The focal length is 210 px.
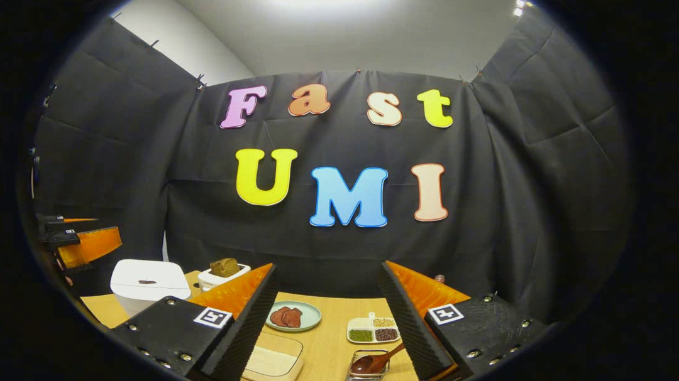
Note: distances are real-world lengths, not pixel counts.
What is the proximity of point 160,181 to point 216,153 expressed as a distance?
46.9 cm

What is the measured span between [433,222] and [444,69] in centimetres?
214.7

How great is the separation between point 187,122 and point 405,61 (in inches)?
90.98

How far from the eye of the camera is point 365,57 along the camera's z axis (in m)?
1.878

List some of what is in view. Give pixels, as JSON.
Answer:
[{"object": "pale wooden table", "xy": [332, 353]}, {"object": "wire chopstick holder", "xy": [366, 378]}, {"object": "white rice cooker", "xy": [149, 278]}]

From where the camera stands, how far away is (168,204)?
891 mm

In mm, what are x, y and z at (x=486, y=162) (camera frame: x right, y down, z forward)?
(746, -147, 808)

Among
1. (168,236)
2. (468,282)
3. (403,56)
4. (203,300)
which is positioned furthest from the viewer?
(403,56)

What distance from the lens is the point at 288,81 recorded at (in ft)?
3.518

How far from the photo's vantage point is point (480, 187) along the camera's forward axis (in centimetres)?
80.3

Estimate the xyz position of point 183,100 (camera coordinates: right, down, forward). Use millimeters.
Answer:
(-1109, -725, 979)

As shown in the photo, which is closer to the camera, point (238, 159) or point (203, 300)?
point (203, 300)

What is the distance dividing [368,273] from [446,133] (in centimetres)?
90.0

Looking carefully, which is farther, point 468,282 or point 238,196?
point 238,196

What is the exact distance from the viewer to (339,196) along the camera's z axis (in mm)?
921

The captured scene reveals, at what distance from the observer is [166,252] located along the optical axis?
840mm

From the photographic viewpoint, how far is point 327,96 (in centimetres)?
103.8

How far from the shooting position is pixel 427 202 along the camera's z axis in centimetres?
86.9
